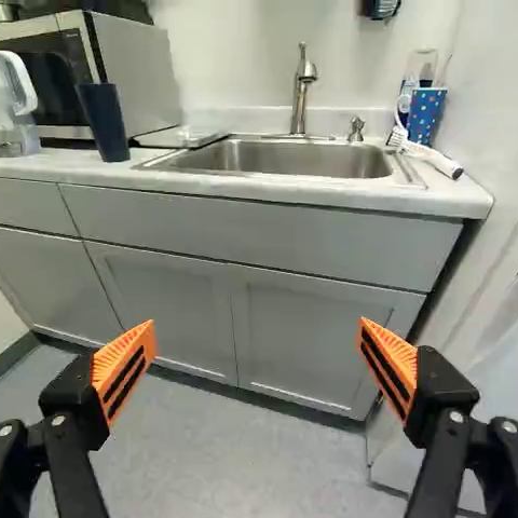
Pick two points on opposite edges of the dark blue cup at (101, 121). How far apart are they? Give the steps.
Physical span ≈ 8.3 cm
Edge pixels: (88, 125), (122, 116)
Apparent span = √((122 - 88)² + (125 - 116)²) = 35 px
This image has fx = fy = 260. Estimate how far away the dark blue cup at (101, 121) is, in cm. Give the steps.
Depth = focal length · physical span / apparent span = 260 · 8.3 / 35 = 61.7 cm
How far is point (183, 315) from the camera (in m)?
0.83
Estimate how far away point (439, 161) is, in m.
0.54
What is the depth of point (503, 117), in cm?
41.8
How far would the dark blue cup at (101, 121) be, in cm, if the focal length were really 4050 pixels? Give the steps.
Depth = focal length · physical span / apparent span = 4050 · 8.3 / 35 = 960.4 cm
